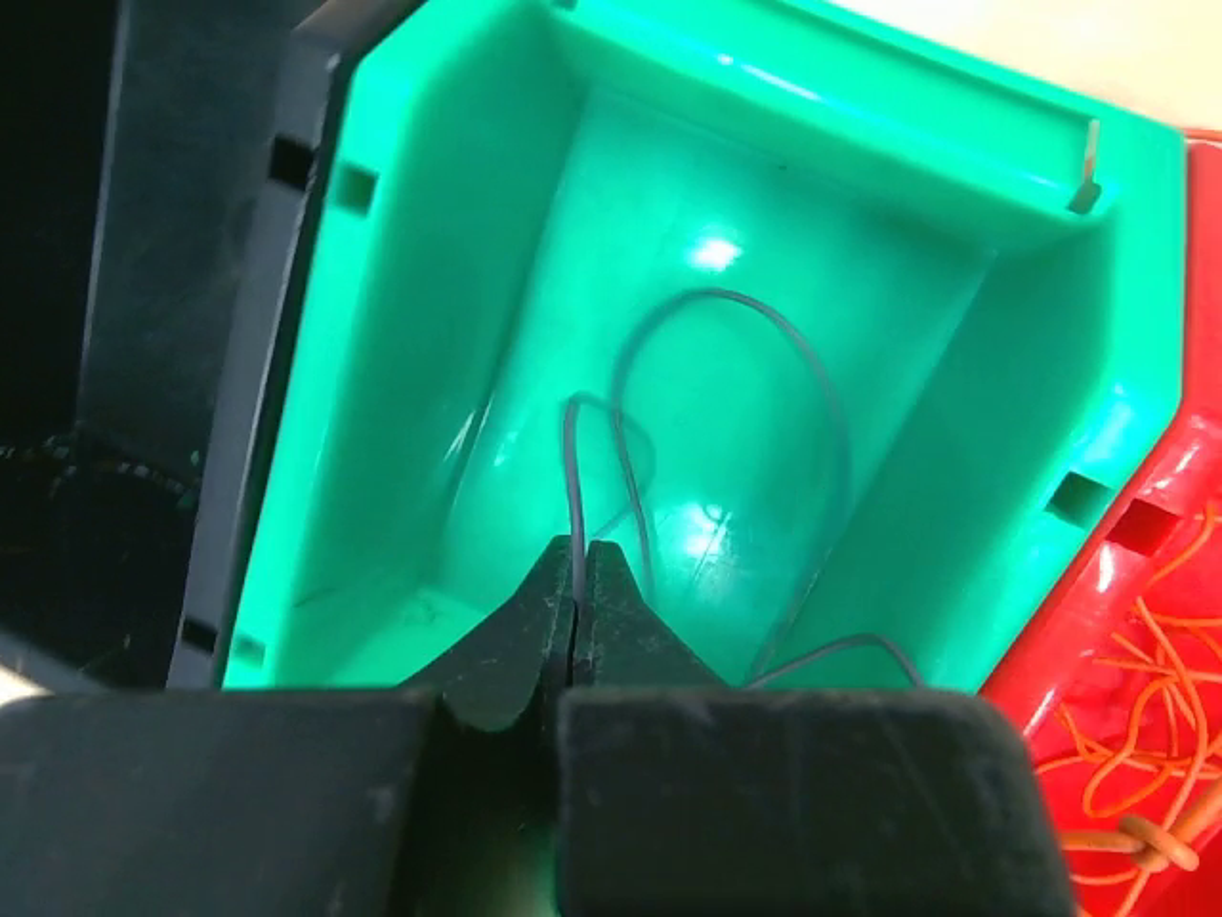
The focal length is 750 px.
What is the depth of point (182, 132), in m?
0.193
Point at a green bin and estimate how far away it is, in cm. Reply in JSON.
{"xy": [961, 228], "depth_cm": 14.8}
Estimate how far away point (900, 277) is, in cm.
16.8
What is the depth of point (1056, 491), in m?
0.103
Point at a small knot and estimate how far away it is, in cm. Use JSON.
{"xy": [1173, 851], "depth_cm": 17.6}
